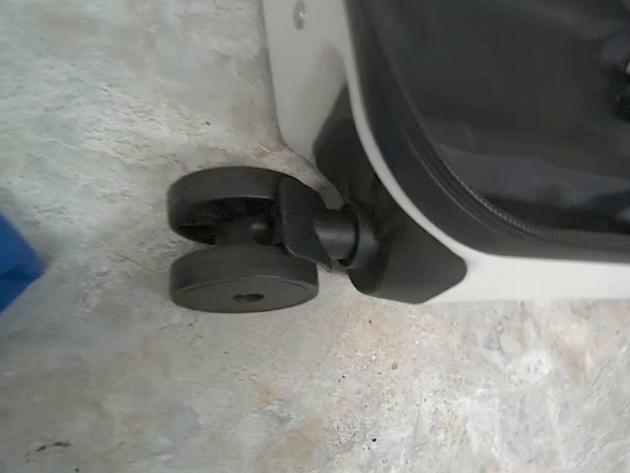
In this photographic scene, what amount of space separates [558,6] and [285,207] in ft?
0.991

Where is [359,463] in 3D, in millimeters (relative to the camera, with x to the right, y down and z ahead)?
(21, 101, 214)

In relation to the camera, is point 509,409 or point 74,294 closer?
point 74,294

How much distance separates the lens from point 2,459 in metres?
0.181

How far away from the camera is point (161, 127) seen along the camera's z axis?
0.793 ft

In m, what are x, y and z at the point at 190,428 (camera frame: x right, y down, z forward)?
(-0.049, 0.074, 0.200)

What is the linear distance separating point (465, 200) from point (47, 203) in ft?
0.550

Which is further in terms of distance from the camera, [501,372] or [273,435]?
[501,372]

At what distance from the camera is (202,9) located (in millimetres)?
271

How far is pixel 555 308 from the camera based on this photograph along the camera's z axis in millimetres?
286

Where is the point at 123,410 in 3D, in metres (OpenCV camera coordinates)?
(-0.072, 0.064, 0.196)

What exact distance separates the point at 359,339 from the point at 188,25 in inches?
6.67

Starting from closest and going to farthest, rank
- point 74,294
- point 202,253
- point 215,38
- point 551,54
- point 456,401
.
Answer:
point 202,253 → point 74,294 → point 456,401 → point 215,38 → point 551,54

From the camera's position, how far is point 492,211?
0.138 m

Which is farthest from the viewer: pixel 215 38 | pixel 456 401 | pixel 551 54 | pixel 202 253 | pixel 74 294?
pixel 551 54

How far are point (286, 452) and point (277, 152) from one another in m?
0.137

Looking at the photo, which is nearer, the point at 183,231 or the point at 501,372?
the point at 183,231

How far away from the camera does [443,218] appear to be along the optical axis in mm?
142

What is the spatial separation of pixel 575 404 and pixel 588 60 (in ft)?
0.813

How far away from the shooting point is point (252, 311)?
0.725ft

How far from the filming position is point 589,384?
274 millimetres

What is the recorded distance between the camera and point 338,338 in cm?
23.2

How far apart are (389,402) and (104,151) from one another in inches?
6.57
